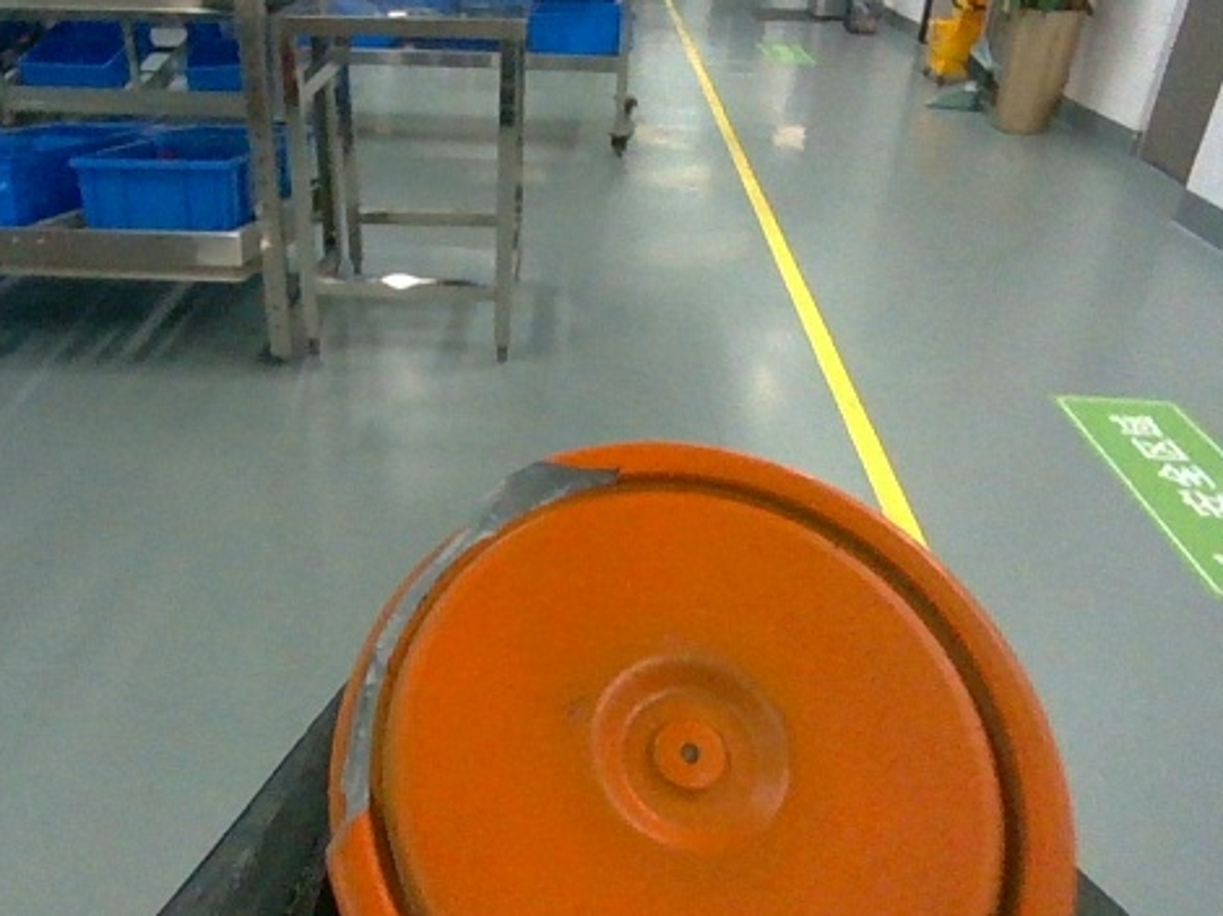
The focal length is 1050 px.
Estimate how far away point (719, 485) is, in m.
0.068
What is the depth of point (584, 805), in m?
0.067
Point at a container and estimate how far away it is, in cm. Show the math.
Pixel: (698, 779)
Endpoints: (334, 757), (1057, 757)
Size in pixels = 1057 - 334 = 723 px
Physical size ≈ 4.6 cm
Depth = focal length * physical size / size in pixels = 1050 * 4.6 / 723 = 6.7 cm
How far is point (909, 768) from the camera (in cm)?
6.6
